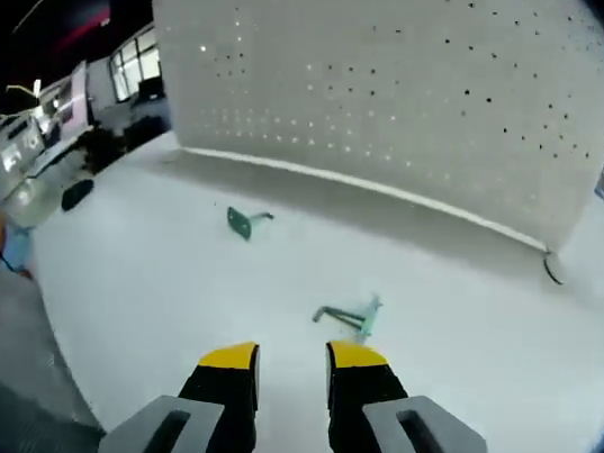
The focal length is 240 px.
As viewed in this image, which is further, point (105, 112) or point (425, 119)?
point (105, 112)

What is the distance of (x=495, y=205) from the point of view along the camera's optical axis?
0.221 metres

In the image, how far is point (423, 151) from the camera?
239 millimetres

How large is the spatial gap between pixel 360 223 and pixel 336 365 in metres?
0.188

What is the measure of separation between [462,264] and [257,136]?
323 mm

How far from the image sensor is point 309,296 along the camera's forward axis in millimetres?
186

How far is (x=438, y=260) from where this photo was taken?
0.678ft

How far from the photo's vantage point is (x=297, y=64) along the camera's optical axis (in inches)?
9.50

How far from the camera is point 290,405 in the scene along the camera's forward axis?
12.0cm

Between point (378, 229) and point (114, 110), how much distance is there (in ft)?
18.297

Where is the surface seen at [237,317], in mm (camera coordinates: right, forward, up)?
(-50, 172, -71)

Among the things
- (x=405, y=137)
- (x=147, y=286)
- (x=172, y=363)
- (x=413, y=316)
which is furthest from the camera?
(x=405, y=137)

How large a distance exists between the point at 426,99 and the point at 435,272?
176 millimetres

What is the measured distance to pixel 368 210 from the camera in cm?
26.7

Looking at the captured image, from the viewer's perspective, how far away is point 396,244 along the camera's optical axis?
0.226m

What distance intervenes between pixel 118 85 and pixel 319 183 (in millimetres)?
6353

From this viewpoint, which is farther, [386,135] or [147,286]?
[386,135]

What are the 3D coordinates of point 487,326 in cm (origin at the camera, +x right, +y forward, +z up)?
(16.1, 14.5, -8.4)

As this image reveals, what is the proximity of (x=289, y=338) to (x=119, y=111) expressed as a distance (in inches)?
216.58

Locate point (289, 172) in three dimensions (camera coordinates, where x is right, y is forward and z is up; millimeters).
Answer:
(-18, 343, 79)

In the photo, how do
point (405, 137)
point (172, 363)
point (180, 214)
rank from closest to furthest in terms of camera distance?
1. point (172, 363)
2. point (405, 137)
3. point (180, 214)

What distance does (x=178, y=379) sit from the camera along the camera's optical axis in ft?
0.422

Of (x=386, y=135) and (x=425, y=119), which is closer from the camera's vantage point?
(x=425, y=119)
